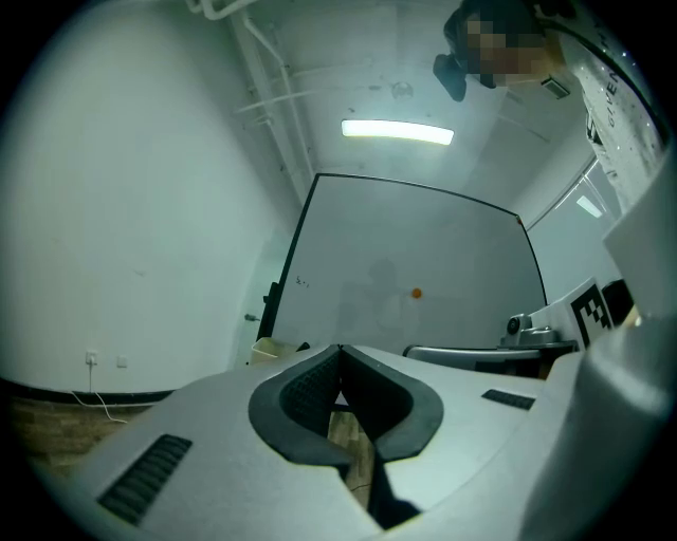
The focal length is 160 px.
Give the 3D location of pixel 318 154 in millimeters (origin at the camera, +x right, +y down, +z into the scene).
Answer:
(-263, -1671, 1999)

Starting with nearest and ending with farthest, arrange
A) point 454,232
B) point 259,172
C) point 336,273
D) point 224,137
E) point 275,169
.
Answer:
point 336,273
point 454,232
point 224,137
point 259,172
point 275,169

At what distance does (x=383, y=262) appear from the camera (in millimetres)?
529

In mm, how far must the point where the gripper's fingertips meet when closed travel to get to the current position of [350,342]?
366

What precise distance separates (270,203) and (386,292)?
2.186 metres

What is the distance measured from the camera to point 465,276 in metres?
0.509

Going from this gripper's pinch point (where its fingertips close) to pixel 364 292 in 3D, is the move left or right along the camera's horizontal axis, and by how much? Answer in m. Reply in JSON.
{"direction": "right", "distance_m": 0.077}

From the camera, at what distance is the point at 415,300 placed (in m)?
0.481

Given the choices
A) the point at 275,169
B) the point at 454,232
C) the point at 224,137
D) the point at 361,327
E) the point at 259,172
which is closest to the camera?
the point at 361,327

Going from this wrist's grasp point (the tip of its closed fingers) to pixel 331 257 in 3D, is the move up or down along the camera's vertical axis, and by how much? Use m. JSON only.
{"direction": "up", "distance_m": 0.098}

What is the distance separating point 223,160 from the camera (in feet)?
3.882

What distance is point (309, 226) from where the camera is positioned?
58.2cm

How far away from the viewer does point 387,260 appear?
0.532 meters

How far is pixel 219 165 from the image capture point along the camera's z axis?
1160mm

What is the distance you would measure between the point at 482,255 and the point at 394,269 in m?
0.437

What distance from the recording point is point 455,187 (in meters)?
2.017

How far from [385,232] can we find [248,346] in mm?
2294

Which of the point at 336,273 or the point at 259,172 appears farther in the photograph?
the point at 259,172

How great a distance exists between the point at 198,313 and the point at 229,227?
92.8 cm

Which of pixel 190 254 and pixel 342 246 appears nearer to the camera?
pixel 342 246

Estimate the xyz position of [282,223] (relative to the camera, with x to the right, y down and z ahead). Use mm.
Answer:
(-891, -776, 2494)

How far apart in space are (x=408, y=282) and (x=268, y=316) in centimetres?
46.3

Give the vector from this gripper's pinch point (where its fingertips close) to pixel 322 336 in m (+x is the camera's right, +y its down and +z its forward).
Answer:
(-0.052, 0.140, 0.336)

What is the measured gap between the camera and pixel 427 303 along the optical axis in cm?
47.6

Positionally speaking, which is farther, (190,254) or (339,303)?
(190,254)

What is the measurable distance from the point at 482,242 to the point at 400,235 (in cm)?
41.6

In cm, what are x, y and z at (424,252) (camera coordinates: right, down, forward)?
(32.2, -6.8, 54.4)
